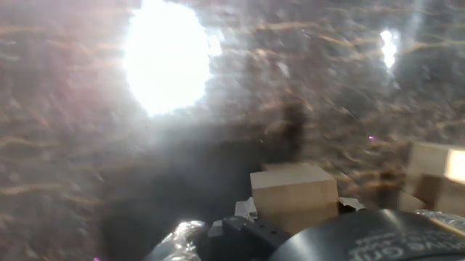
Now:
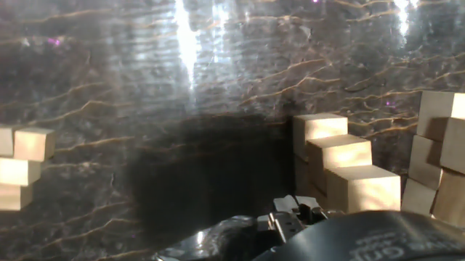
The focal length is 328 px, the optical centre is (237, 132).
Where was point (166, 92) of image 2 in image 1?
[107, 131]
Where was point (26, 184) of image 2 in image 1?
out of view
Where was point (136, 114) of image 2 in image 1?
[68, 156]
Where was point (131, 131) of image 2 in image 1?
[60, 178]
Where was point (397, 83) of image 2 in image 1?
[385, 132]
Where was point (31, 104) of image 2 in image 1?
out of view
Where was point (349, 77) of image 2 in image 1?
[330, 124]
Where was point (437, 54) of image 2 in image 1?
[431, 101]
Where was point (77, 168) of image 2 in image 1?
out of view
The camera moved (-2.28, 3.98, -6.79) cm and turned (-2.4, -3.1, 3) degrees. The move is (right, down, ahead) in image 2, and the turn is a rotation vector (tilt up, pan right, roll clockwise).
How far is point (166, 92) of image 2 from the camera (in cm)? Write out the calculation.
Match in image 1: (107, 131)
Lens distortion: small
Corrected for the turn = (107, 131) rotated by (2.4, 3.1, -3) degrees = (127, 124)
Parallax in x = 127 - 166 = -39 px
Pixels from centre = 127 - 237 = -110 px
Depth = (focal length * move right - pixels from centre * move ahead) / parallax = (328 * (-2.28) - (-110) * (-6.79)) / (-39) = (-747.84 - 746.9) / (-39) = -1494.74 / (-39) = 38.3 cm
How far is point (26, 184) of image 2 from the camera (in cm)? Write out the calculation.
Match in image 1: out of view, so can't triangulate
Depth by eye ≈ 35.9 cm
